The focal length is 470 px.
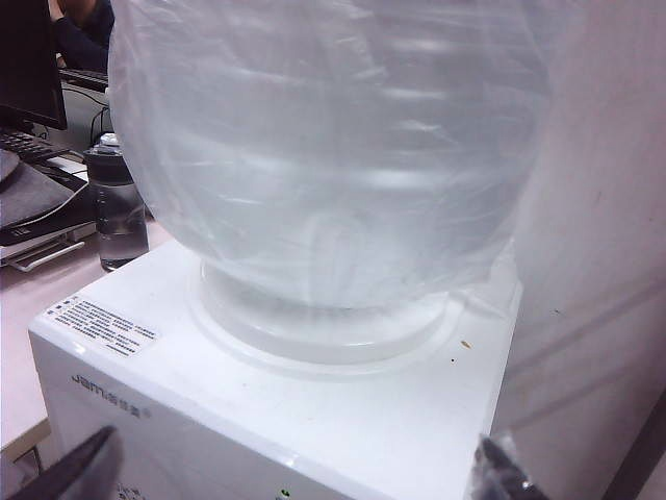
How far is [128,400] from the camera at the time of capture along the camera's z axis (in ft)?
0.874

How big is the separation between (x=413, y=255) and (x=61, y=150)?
0.902m

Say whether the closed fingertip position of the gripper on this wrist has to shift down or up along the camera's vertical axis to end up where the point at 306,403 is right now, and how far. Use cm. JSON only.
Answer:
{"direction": "down", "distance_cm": 5.1}

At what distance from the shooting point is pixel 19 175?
77.7cm

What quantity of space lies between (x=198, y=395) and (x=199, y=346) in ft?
0.128

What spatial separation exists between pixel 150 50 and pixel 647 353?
0.460 m

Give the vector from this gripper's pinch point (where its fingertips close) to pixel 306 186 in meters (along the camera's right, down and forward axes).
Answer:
(-0.007, -0.067, 0.131)

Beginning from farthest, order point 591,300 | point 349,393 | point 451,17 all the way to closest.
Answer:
point 591,300, point 349,393, point 451,17

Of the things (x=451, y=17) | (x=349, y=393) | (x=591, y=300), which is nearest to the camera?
(x=451, y=17)

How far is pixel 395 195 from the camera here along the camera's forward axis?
9.78 inches

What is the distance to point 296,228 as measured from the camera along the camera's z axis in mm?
240

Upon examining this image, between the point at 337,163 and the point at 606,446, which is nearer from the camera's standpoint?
the point at 337,163

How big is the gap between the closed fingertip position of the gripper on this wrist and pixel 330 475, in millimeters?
158

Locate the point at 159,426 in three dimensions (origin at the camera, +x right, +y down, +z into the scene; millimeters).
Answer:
(-98, 97, 260)

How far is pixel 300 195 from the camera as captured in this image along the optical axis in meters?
0.228

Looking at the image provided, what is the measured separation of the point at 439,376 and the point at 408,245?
0.089m

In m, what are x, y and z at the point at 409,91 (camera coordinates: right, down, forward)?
(0.032, -0.072, 0.216)

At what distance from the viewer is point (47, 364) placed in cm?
29.2

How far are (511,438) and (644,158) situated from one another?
32.6 cm

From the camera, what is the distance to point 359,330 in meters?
0.325

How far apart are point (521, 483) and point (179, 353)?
0.247m

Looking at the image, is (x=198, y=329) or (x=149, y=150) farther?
(x=198, y=329)

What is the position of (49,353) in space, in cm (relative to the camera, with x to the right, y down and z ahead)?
(-17.7, 6.4, 29.0)

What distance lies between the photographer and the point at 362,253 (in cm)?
26.7

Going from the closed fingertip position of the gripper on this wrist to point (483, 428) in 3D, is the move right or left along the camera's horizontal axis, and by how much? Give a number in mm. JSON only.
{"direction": "right", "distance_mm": 92}

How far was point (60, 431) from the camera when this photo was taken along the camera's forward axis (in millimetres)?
306

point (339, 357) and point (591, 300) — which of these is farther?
point (591, 300)
